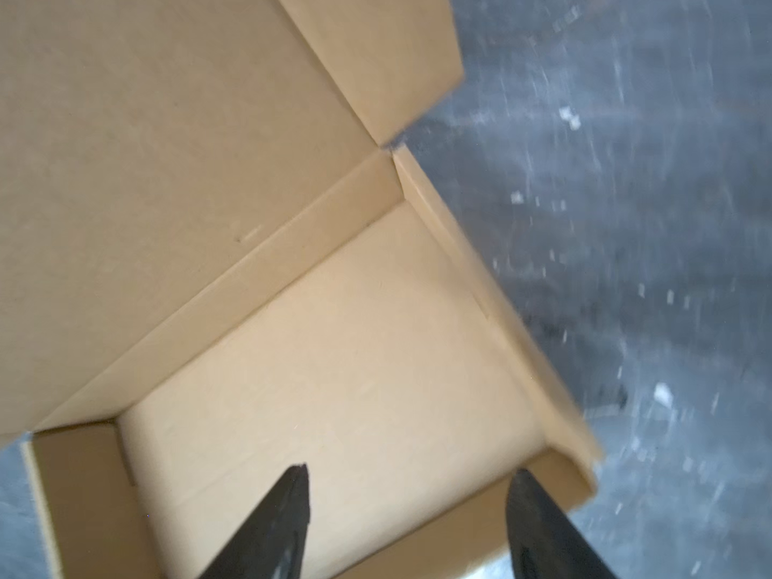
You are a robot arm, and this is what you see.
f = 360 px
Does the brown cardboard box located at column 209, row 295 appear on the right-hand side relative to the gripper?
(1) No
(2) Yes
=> 1
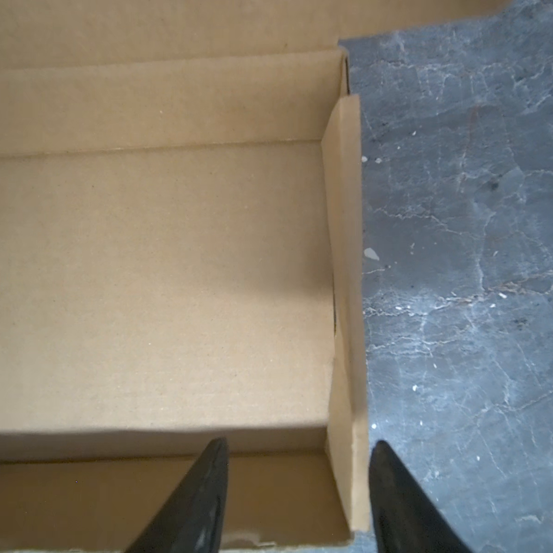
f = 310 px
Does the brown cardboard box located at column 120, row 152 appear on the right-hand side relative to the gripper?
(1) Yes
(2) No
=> 2
